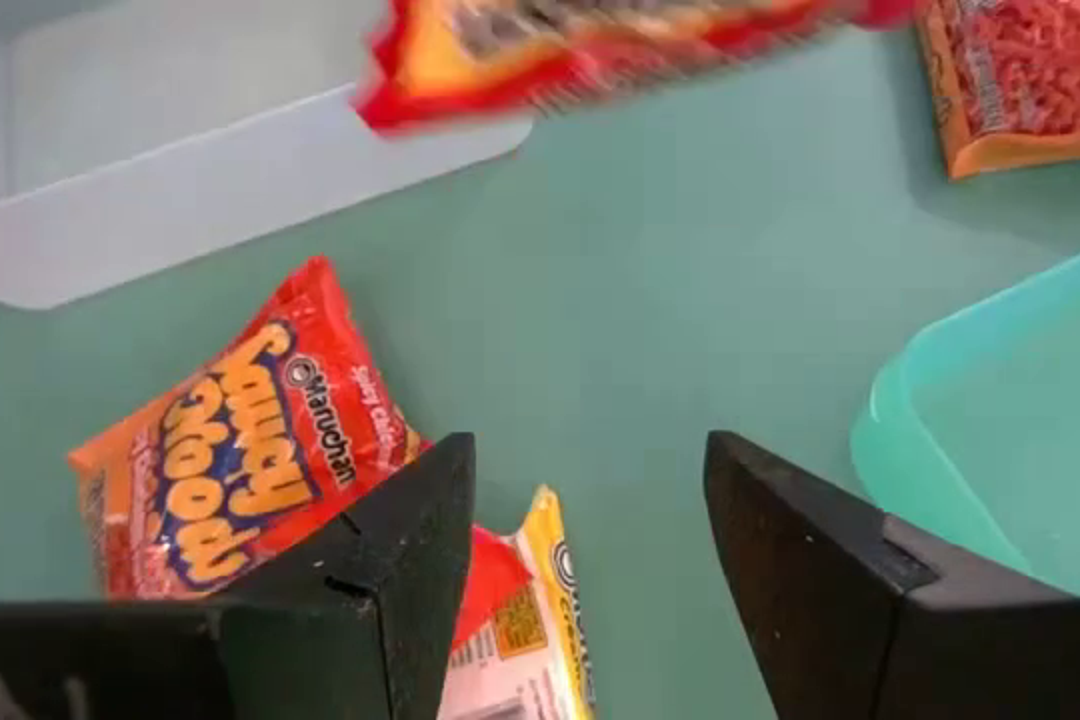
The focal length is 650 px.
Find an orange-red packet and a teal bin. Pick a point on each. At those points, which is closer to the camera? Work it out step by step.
Orange-red packet: at (249, 457), depth ≈ 19.2 cm
Teal bin: at (1021, 433), depth ≈ 21.7 cm
Comparison: 19.2 < 21.7
Answer: orange-red packet
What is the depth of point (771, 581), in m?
0.09
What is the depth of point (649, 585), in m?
0.21
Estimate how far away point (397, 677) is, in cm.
6.3
